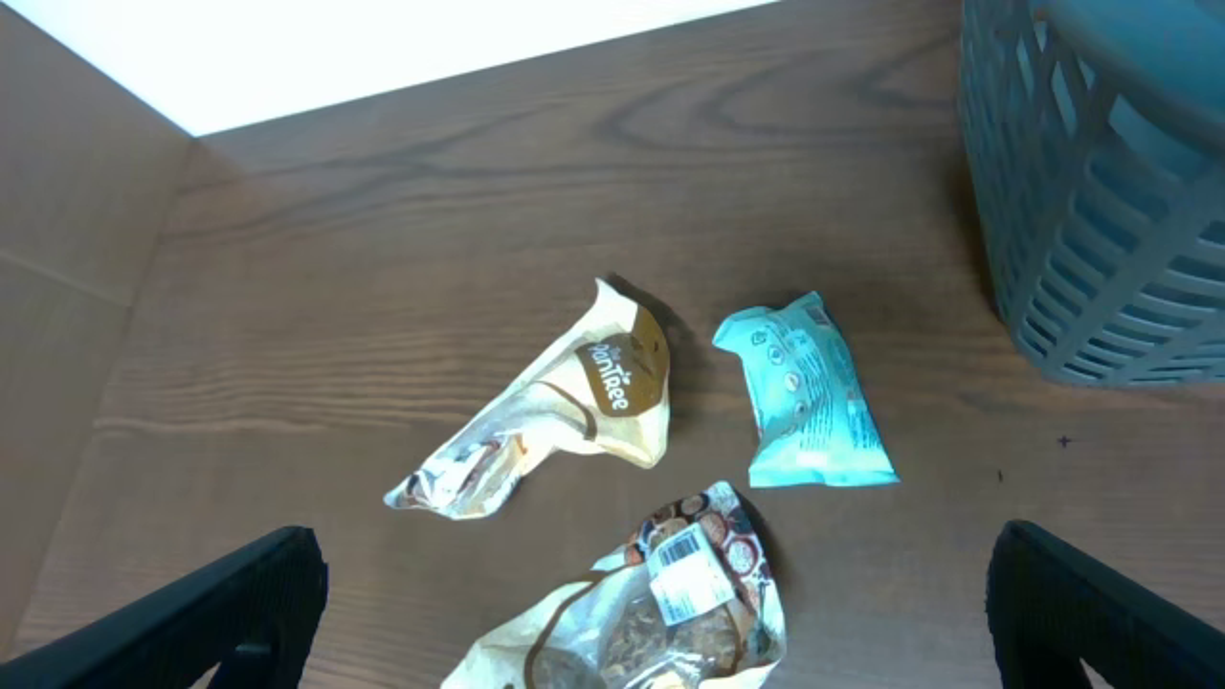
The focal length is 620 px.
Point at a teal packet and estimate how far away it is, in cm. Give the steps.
Position in the image: (804, 391)
Edges: (777, 308), (825, 485)
Size in pixels = √((825 − 777)² + (485 − 308)²) = 183 px
Real size ≈ 10.6 cm
Distance from the camera = focal length × real size ÷ size in pixels = 620 × 10.6 ÷ 183 = 35.9 cm
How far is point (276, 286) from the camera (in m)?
0.58
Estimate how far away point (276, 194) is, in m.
0.63
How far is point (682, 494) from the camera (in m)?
0.39
